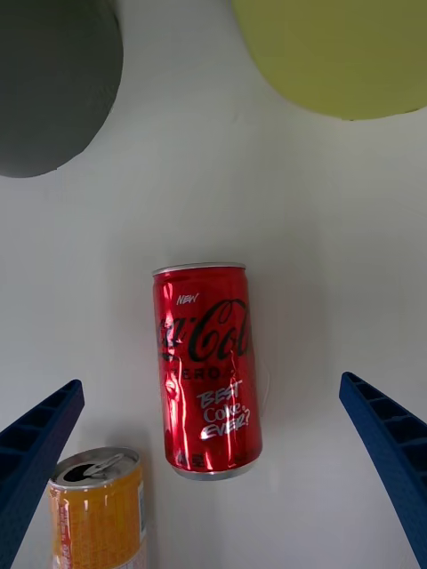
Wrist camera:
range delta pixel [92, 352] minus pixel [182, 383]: 2.9 inches
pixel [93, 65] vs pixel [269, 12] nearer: Pixel [269, 12]
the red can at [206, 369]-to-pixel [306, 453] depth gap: 1.4 inches
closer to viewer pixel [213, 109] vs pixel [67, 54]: Pixel [67, 54]
